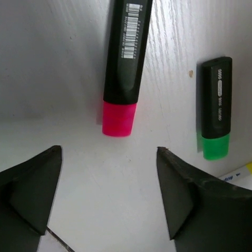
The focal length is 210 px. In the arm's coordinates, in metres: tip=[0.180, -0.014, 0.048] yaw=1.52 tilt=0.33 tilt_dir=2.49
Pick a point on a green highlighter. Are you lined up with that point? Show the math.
Green highlighter: at (214, 104)
Going straight down, the gripper lands at: (102, 126)
Offset right in the picture ≈ 0.096 m
Offset up in the picture ≈ 0.014 m
Picture right, in the arm's axes = (cos(yaw), sin(yaw)) = (cos(1.52), sin(1.52)) = (0.051, 0.999)
Picture up, in the arm's axes = (-sin(yaw), cos(yaw)) = (-0.999, 0.051)
Move = offset right × picture right + offset up × picture up = 0.096 × (0.051, 0.999) + 0.014 × (-0.999, 0.051) = (-0.009, 0.097) m
Target = tip + move = (0.180, -0.014) + (-0.009, 0.097) = (0.171, 0.083) m
Distance to move = √((-0.009)² + 0.097²) = 0.097 m
Lined up (within 0.02 m)? 0.097 ≥ 0.02, so no
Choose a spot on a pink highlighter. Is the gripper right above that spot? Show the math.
Pink highlighter: at (120, 62)
Going straight down, the gripper lands at: (102, 126)
Offset right in the picture ≈ 0.014 m
Offset up in the picture ≈ 0.055 m
Picture right, in the arm's axes = (cos(yaw), sin(yaw)) = (cos(1.52), sin(1.52)) = (0.051, 0.999)
Picture up, in the arm's axes = (-sin(yaw), cos(yaw)) = (-0.999, 0.051)
Move = offset right × picture right + offset up × picture up = 0.014 × (0.051, 0.999) + 0.055 × (-0.999, 0.051) = (-0.054, 0.017) m
Target = tip + move = (0.180, -0.014) + (-0.054, 0.017) = (0.126, 0.003) m
Distance to move = √((-0.054)² + 0.017²) = 0.057 m
Lined up (within 0.02 m)? 0.057 ≥ 0.02, so no
